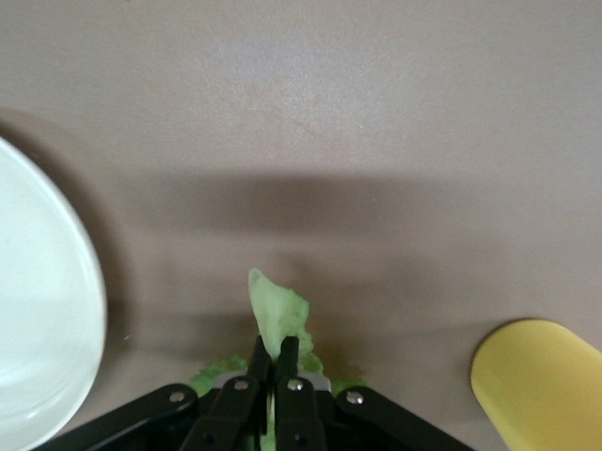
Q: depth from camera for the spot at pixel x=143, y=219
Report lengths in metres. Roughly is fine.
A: 0.19
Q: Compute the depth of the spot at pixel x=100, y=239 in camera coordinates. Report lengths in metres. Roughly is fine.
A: 0.19
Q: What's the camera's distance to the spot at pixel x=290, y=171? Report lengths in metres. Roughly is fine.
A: 0.18
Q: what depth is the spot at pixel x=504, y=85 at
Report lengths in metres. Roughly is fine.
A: 0.17
